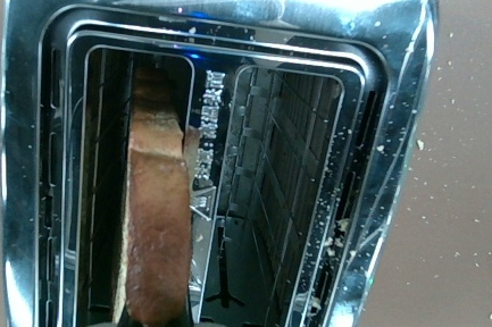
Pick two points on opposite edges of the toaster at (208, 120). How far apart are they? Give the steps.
True span ≈ 14.6 cm
Edges: (2, 110), (414, 130)
Apparent span = √((414 − 2)² + (130 − 110)²) = 412 px
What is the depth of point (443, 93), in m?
0.332
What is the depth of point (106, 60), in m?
0.160
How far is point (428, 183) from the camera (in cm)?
35.5
